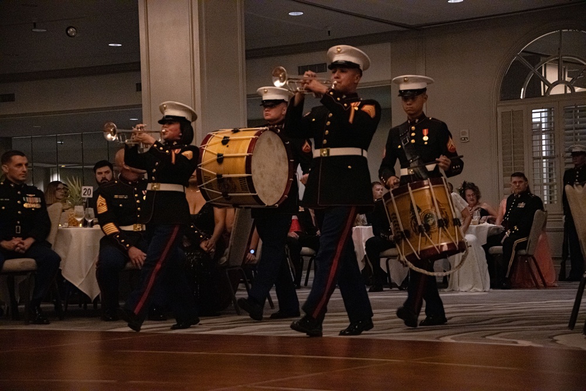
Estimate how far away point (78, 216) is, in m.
11.63
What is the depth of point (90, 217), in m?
12.09
